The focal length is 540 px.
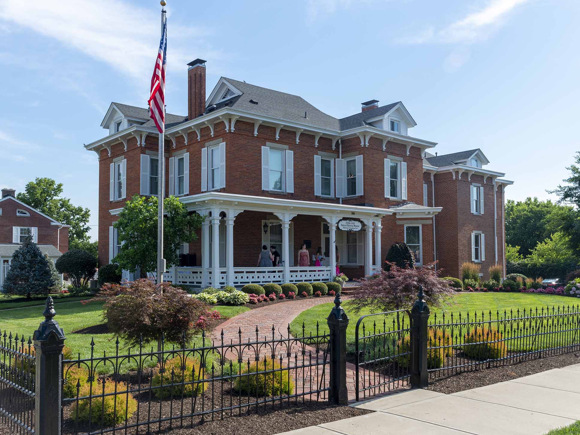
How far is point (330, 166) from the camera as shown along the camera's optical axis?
91.8ft

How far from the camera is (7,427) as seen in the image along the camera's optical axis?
239 inches

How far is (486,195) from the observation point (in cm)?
3502

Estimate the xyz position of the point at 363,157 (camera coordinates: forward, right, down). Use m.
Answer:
(27.33, 3.74, -3.05)

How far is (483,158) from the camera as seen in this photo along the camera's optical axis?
114 feet

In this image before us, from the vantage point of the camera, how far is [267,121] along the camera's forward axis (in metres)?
24.3

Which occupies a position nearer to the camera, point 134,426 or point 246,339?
point 134,426

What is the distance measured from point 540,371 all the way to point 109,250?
2366 centimetres

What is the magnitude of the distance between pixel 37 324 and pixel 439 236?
81.4 ft

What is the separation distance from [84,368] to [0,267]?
40619mm

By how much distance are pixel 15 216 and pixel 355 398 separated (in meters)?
46.1

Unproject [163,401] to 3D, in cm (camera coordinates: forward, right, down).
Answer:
(712, -167, 243)

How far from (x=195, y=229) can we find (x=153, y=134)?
216 inches

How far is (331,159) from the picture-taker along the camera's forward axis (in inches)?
1100

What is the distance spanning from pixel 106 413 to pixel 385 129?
24.5m

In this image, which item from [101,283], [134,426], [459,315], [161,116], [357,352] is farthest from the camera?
[101,283]

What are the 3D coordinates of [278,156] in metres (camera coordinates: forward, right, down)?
(25.48, -0.53, -2.87)

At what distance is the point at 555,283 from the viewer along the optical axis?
31.2m

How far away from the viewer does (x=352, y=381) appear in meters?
8.35

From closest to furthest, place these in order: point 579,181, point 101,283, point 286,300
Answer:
point 286,300 → point 101,283 → point 579,181

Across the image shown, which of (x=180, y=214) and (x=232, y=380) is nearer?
(x=232, y=380)

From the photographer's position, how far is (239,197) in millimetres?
20673
